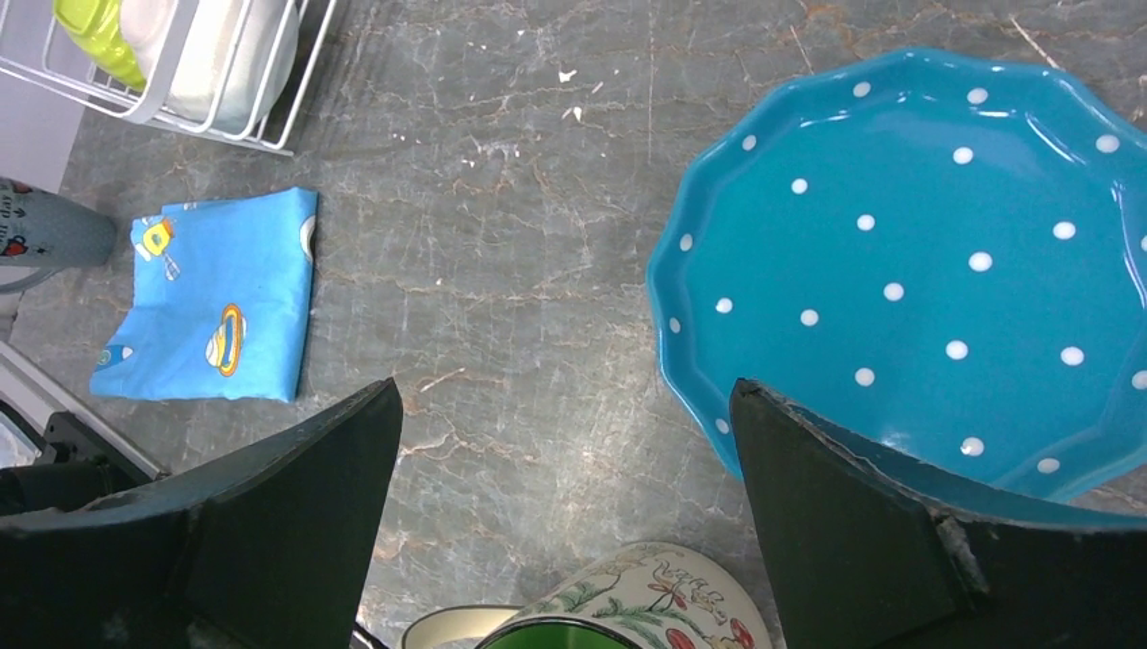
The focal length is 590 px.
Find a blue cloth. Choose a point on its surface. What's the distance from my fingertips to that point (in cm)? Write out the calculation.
Where the fingertips would meet: at (564, 392), depth ~ 15.0 cm
Blue cloth: at (208, 338), depth ~ 40.8 cm
Forward = object depth - fingertip depth = 40.8 - 15.0 = 25.8 cm
Right of the fingertips ~ -25.2 cm
Down from the fingertips ~ -0.8 cm
Straight-line distance = sqrt(forward**2 + right**2 + down**2) = sqrt(25.8**2 + (-25.2)**2 + (-0.8)**2) = 36.1 cm
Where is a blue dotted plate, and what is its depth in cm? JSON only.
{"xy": [897, 260], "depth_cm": 24.6}
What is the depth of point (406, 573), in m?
0.34
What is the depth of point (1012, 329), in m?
0.23
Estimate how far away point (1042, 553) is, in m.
0.05
